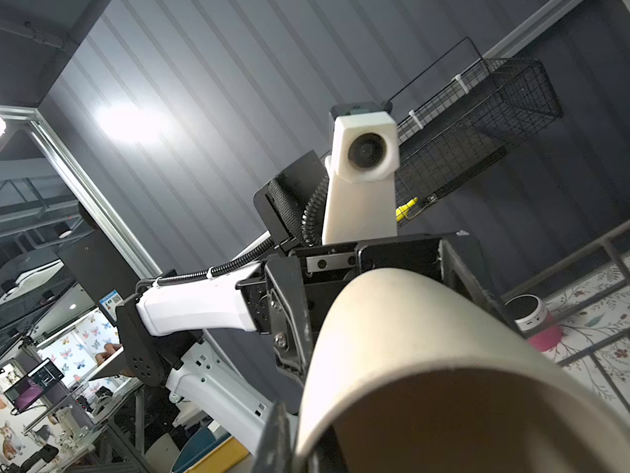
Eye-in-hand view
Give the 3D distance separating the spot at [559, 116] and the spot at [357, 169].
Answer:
Close to 16.2 inches.
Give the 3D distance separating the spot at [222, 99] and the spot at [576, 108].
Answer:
Close to 25.4 inches.
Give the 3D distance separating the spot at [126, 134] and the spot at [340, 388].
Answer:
Close to 31.5 inches.
